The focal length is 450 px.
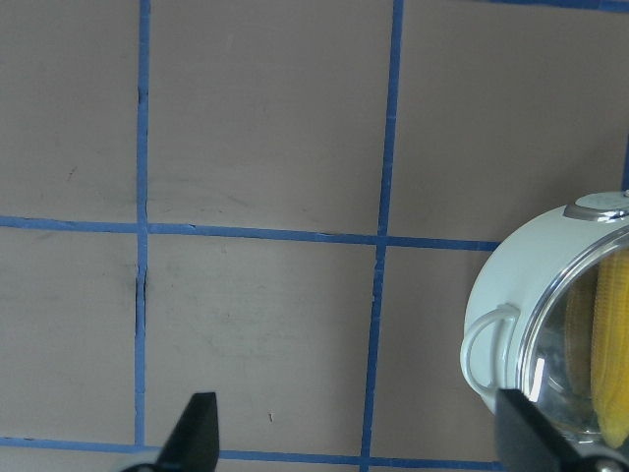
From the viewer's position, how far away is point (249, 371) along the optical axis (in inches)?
18.58

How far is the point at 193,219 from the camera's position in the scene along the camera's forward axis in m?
0.45

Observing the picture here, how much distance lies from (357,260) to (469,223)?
0.387 feet

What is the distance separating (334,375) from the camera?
473 mm

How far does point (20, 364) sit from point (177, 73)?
0.34m

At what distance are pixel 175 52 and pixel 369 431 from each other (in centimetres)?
42.9

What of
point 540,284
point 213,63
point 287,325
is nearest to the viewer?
point 540,284

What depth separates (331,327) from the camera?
0.47 meters

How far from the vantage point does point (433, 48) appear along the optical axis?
0.44 meters

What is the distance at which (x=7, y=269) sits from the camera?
45.8 centimetres

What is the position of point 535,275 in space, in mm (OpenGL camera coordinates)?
(166, -31, -348)

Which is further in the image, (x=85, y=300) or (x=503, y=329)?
(x=85, y=300)

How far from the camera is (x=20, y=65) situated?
43.4 cm

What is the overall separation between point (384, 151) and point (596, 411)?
30.8 cm

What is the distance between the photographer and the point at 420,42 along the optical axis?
1.429ft

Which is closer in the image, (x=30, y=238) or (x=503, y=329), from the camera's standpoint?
(x=503, y=329)

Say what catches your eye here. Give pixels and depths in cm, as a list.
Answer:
- pot (512, 285): 36.7 cm

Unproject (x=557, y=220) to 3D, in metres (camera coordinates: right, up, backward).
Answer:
(0.203, 0.012, -0.386)
